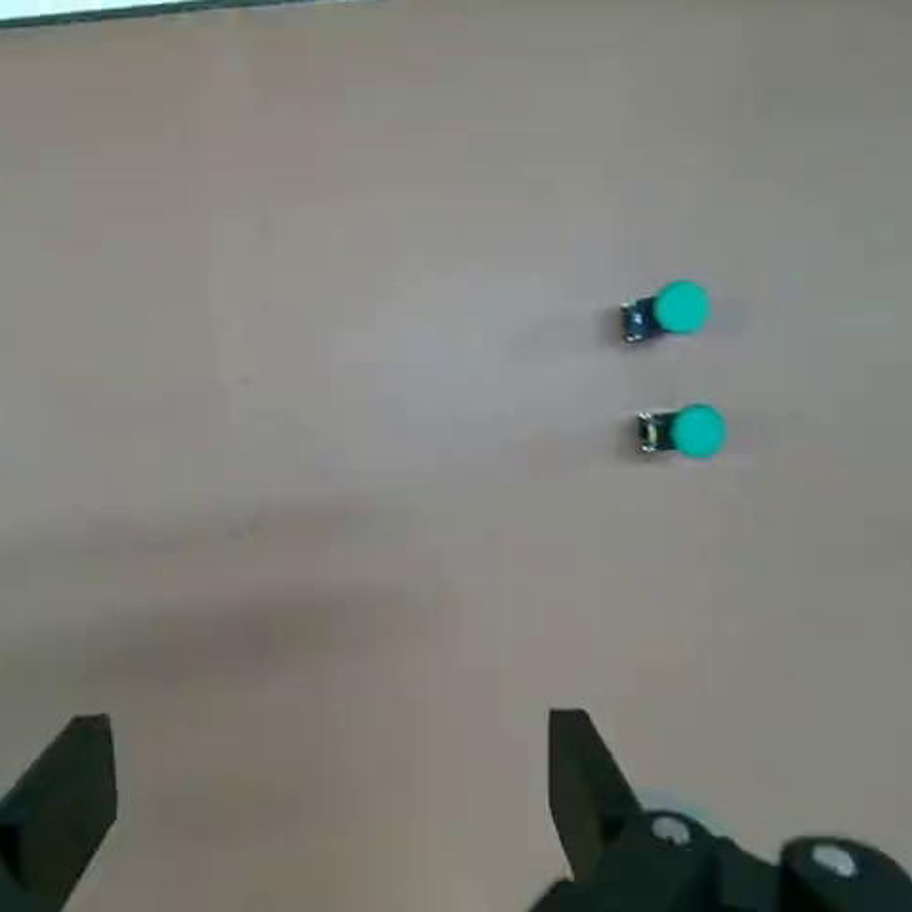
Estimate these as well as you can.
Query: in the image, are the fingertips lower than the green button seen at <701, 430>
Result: yes
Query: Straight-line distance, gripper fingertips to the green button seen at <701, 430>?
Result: approx 44.5 centimeters
